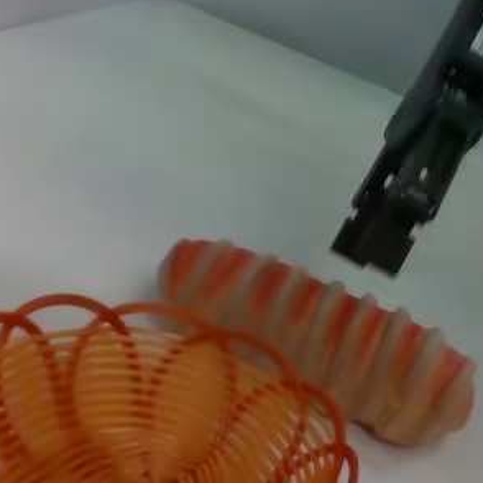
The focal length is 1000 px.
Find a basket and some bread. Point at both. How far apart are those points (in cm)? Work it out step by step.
Basket: at (81, 439), depth ≈ 31.9 cm
Bread: at (326, 329), depth ≈ 38.9 cm
Gap across the image ≈ 8.2 cm
Depth gap = 38.9 - 31.9 = 7.0 cm
Total distance = √(gap across the image² + depth gap²) = √(8.2² + 7.0²) = 10.8 cm
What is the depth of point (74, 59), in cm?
65.8
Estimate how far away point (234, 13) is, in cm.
85.5
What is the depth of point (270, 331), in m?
0.387
